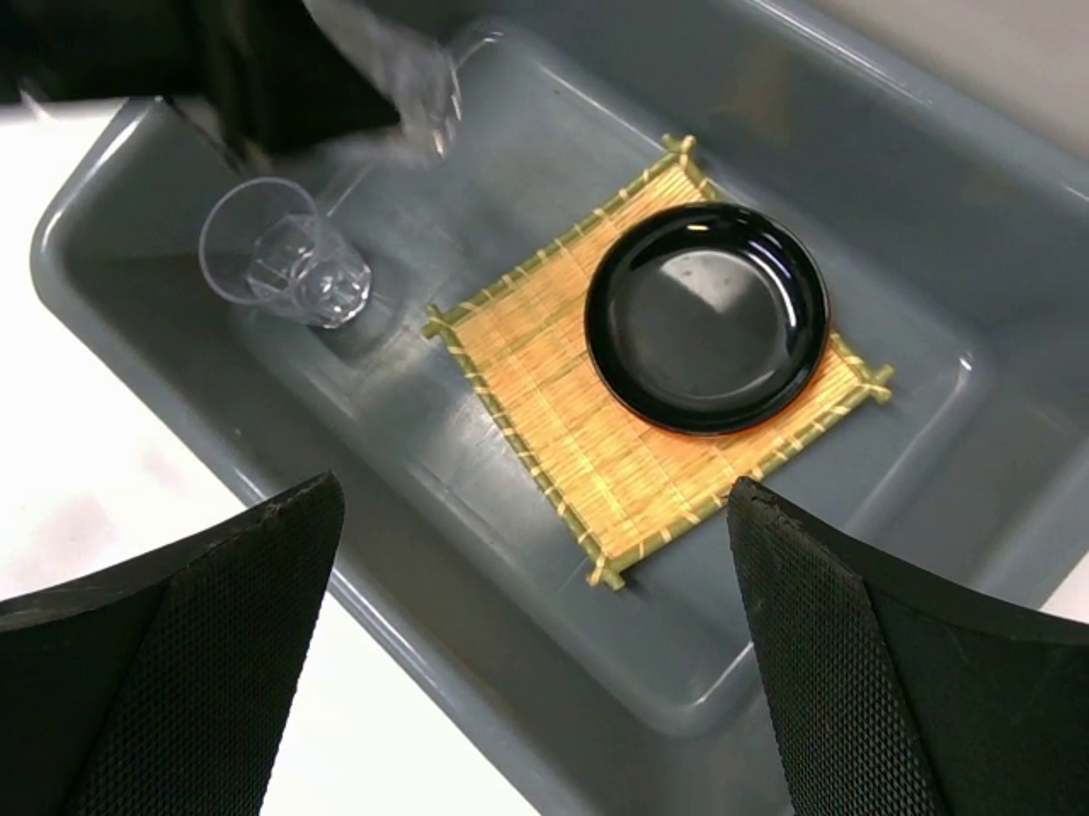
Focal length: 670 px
- the round black plate span across: 0.149 meters
